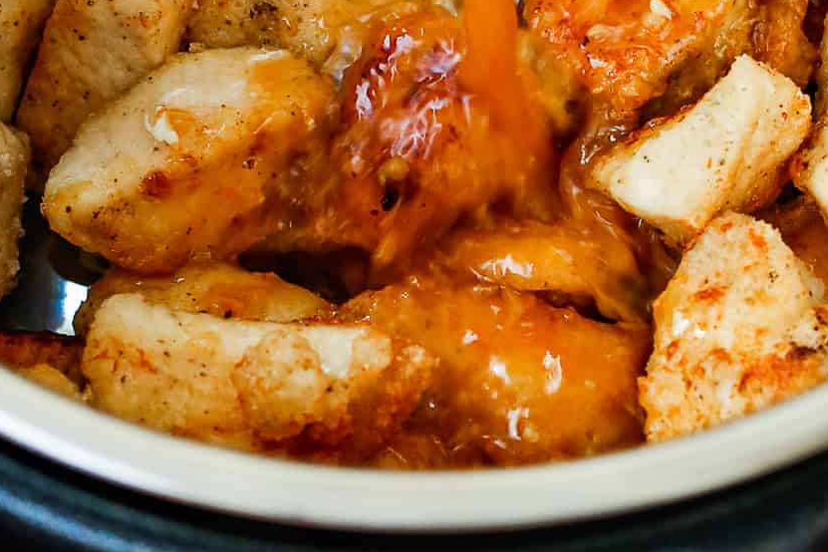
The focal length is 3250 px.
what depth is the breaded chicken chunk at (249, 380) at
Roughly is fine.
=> That's 613 mm.
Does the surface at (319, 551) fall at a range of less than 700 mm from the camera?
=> Yes
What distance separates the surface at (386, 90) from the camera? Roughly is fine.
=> I'd say 702 mm.
